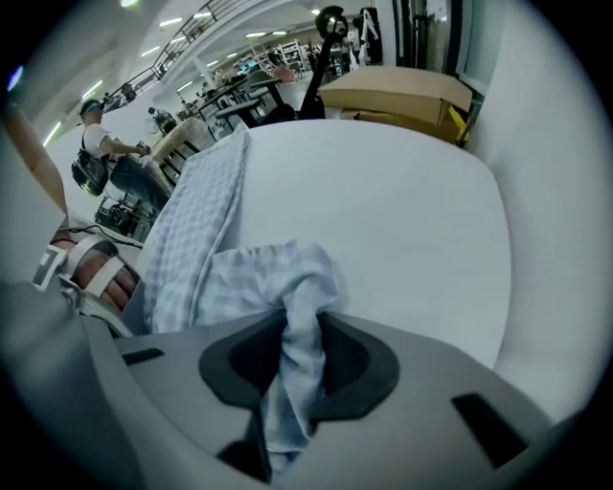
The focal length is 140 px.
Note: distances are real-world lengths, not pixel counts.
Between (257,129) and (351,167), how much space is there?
0.898 feet

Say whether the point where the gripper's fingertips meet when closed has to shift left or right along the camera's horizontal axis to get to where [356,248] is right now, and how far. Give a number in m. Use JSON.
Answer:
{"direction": "right", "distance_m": 0.058}

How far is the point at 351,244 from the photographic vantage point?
134mm

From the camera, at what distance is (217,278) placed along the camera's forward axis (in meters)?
0.139

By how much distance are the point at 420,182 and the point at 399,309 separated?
14.7 centimetres

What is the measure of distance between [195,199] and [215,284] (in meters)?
0.175

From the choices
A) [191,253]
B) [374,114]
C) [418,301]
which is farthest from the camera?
[374,114]

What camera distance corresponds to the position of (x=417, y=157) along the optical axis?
6.08 inches

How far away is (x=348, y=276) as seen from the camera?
124mm

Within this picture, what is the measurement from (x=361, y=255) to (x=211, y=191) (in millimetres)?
246

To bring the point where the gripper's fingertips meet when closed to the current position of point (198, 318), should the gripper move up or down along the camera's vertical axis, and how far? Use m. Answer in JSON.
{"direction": "down", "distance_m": 0.034}

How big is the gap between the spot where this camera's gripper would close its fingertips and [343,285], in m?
0.047

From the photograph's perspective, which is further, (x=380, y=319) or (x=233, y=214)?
(x=233, y=214)

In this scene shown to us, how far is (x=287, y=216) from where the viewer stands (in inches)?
6.49

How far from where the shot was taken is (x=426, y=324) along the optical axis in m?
0.090

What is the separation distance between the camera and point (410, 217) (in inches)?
5.04

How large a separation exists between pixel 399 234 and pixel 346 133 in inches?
7.65

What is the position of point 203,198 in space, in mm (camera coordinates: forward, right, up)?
(212, -169, 71)

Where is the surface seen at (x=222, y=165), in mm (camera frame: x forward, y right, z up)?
(241, -156, 146)

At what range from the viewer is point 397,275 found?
113mm

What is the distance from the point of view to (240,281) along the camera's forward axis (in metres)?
0.132

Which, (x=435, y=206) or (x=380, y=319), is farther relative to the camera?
(x=435, y=206)

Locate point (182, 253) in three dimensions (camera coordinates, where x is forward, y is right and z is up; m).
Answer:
(0.176, -0.177, -0.019)

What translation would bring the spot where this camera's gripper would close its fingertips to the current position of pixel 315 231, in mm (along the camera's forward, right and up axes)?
(42, 20, 63)

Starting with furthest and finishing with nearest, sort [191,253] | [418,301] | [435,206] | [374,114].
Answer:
[374,114] > [191,253] > [435,206] > [418,301]

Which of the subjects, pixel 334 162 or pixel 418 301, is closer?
pixel 418 301

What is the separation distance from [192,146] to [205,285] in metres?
2.064
